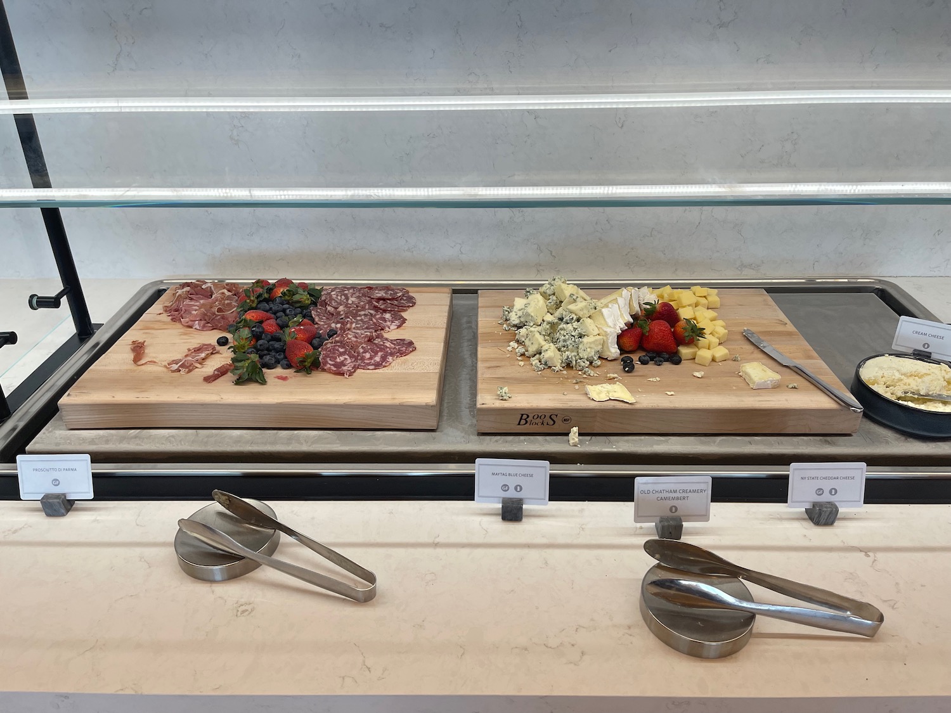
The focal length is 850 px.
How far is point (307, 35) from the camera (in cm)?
117.4
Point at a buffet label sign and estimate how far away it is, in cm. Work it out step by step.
Pixel: (827, 484)
Edges: (789, 485), (865, 484)
Span in pixels = sqrt((865 - 789)**2 + (485 - 484)**2) = 76 px
Real span ~ 8.3 cm
Distance from the camera = focal length * real span / span in pixels = 850 * 8.3 / 76 = 92.8 cm
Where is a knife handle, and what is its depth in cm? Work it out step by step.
Pixel: (828, 389)
Edges: (790, 364), (861, 411)
Span in pixels = sqrt((861 - 790)**2 + (411 - 364)**2) = 85 px
Real span ~ 9.8 cm
Distance from the camera = focal length * real span / span in pixels = 850 * 9.8 / 85 = 98.0 cm
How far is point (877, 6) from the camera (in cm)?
114.0
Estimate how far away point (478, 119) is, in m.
0.961
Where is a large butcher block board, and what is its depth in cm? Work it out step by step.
Pixel: (270, 399)
Edges: (62, 399), (444, 371)
Span in pixels = sqrt((444 - 62)**2 + (399 - 371)**2) = 383 px
Real span ~ 45.4 cm
Distance from the camera = focal length * real span / span in pixels = 850 * 45.4 / 383 = 100.8 cm
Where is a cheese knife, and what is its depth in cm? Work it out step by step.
Pixel: (802, 371)
Edges: (743, 331), (861, 411)
Span in pixels = sqrt((861 - 743)**2 + (411 - 331)**2) = 143 px
Real span ~ 17.4 cm
Distance from the camera = focal length * real span / span in pixels = 850 * 17.4 / 143 = 103.4 cm
